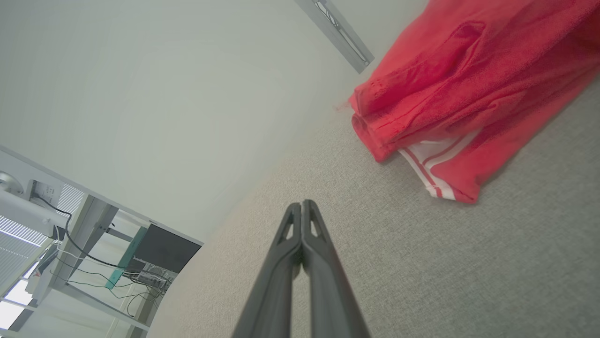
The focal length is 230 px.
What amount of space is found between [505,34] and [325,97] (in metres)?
0.658

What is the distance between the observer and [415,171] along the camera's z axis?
211mm

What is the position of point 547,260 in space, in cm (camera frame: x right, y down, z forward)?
(14.0, 4.1, 12.3)

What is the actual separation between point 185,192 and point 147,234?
2.617 feet

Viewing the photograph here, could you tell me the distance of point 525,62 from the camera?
0.133 m

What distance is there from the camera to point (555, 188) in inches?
5.24

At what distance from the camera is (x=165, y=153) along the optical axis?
32.35 inches

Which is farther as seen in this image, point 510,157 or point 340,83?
point 340,83

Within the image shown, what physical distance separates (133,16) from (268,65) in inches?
14.74

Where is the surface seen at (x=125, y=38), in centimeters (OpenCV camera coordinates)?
(-48.4, -41.5, 62.1)

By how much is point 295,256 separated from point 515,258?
14.4cm

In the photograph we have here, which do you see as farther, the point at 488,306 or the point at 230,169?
the point at 230,169

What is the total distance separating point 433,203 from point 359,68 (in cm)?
66.3

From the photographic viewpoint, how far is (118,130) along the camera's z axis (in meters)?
0.759

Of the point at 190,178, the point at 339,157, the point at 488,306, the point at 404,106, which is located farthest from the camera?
the point at 190,178

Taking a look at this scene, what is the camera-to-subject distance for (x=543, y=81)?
14.3 centimetres

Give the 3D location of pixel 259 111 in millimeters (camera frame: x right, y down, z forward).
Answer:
(-134, -255, 769)

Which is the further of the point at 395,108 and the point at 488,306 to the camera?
the point at 395,108

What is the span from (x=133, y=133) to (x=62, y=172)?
33.4 centimetres

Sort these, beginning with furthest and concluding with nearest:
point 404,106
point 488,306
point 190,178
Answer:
point 190,178 → point 404,106 → point 488,306

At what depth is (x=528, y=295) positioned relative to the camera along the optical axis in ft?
0.403

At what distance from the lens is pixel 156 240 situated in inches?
58.43

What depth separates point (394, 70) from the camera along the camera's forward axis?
17.4cm
